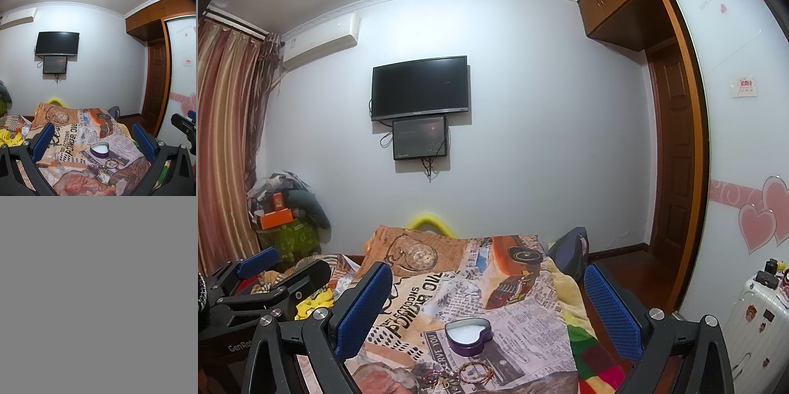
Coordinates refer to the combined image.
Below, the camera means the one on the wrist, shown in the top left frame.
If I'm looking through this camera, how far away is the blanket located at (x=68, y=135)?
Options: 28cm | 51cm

51cm

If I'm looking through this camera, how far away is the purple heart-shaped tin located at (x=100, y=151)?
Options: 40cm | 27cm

40cm

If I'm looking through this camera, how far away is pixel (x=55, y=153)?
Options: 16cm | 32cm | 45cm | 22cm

32cm

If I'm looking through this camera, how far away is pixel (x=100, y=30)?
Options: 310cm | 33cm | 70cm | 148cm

148cm

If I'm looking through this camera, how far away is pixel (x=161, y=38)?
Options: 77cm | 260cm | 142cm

142cm

